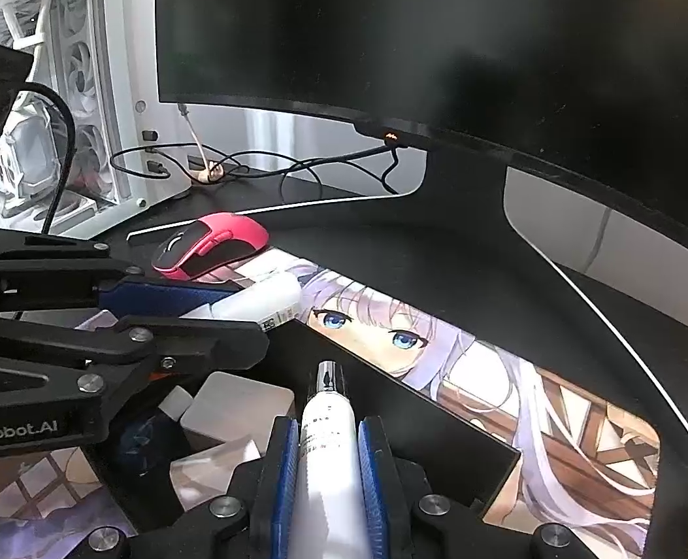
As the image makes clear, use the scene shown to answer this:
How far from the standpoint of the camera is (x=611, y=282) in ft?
1.241

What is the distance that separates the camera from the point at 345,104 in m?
0.277

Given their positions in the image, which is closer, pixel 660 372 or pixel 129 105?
pixel 660 372

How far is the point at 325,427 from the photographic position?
0.116 m

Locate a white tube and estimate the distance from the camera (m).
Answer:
[328, 465], 0.101 m

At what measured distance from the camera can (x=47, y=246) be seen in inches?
5.40

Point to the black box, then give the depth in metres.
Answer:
(466,451), 0.147 metres

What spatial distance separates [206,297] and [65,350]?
67 mm

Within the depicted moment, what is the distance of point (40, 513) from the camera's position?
0.496 feet

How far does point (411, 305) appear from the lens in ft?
1.066

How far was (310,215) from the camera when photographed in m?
0.442

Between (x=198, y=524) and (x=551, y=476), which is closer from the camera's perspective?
(x=198, y=524)

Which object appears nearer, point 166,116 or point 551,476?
point 551,476

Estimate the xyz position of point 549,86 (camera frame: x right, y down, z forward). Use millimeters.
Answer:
(117, -114, 190)

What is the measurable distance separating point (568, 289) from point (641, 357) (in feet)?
0.306

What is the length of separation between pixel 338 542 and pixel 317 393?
0.061 meters

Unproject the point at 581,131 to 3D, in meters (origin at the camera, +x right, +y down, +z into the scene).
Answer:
(0.135, -0.089, 0.190)

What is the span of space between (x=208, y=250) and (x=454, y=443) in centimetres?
27.6

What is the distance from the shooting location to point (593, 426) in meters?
0.219
